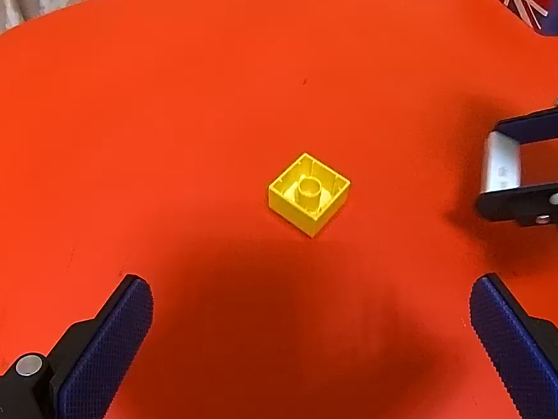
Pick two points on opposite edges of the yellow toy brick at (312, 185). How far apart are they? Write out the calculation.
Actual span ≈ 3.7 cm
Opposite edges: (286, 221), (327, 165)
Span in the image = sqrt((327 - 286)^2 + (221 - 165)^2) = 69 px
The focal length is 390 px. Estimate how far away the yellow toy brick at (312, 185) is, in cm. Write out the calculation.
Depth = focal length * actual span / span in the image = 390 * 3.7 / 69 = 20.9 cm
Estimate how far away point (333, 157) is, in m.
0.25
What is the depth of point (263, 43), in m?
0.32
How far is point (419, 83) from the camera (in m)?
0.31
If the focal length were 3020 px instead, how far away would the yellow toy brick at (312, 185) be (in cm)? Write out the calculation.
Depth = focal length * actual span / span in the image = 3020 * 3.7 / 69 = 161.9 cm
